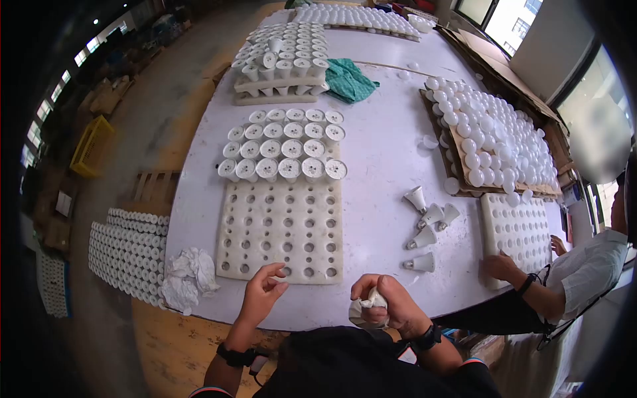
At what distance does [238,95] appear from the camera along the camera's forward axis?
742 mm

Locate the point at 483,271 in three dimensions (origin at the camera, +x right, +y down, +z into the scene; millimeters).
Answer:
(559, 264, 556)

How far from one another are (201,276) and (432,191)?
0.828m

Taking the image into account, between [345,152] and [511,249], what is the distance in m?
0.762

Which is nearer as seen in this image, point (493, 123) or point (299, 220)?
point (299, 220)

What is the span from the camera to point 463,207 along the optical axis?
667mm

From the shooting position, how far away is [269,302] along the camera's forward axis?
332 mm

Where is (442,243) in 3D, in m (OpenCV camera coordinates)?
(0.385, 0.155, 0.614)

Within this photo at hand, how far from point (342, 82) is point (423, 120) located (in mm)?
399

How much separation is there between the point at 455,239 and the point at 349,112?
2.116 feet

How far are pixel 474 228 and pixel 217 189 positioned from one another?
95.6 cm

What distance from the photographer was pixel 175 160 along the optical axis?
1.358 meters

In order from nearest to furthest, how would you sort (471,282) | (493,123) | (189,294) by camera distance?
(189,294) < (471,282) < (493,123)

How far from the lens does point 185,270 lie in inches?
18.08

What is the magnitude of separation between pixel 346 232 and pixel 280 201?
21.8 centimetres

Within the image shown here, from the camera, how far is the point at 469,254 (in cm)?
59.8

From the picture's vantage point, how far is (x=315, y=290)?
52.3 cm

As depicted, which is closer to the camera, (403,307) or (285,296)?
(403,307)

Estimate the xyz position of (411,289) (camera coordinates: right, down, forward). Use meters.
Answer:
(0.254, 0.284, 0.557)

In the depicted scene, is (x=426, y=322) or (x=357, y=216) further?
(x=357, y=216)

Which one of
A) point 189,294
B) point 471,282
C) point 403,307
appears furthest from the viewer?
point 471,282

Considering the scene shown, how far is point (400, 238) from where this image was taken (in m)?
0.617

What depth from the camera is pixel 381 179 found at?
0.677m
